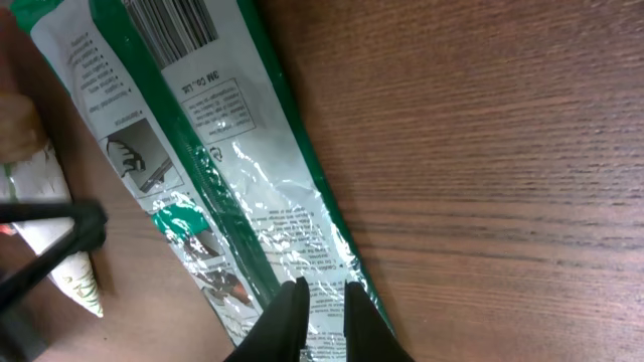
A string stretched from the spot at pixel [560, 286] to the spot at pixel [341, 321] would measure 11 cm.
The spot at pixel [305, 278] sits 17 cm from the camera.
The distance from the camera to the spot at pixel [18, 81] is 22 cm.
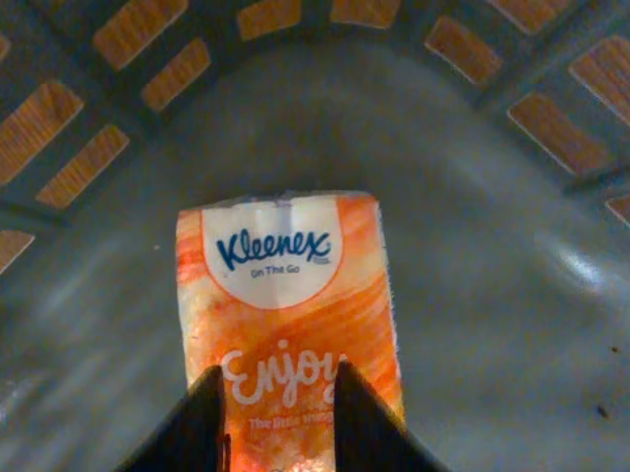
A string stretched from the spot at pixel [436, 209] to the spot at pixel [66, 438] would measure 14 cm.
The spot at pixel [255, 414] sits 9 cm from the camera.
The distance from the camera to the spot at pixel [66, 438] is 13 cm.
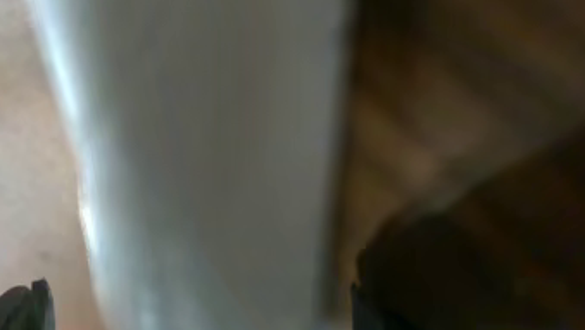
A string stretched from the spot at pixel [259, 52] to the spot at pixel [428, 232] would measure 4 cm.
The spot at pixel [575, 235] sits 7 cm from the camera.
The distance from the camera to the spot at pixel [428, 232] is 8 cm.
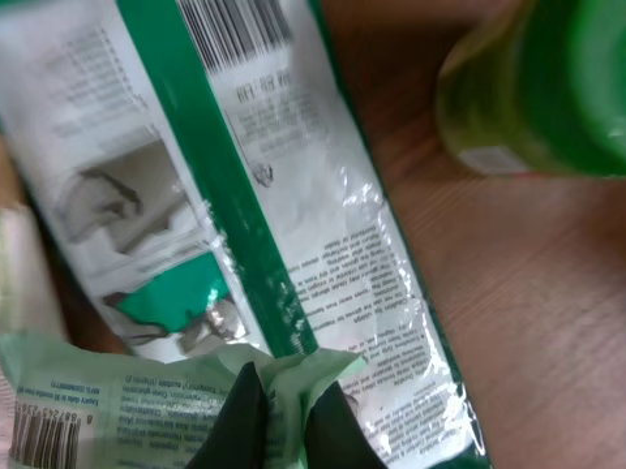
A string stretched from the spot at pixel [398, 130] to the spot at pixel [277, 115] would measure 6 cm.
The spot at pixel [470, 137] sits 16 cm from the camera.
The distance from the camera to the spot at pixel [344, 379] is 19 cm.
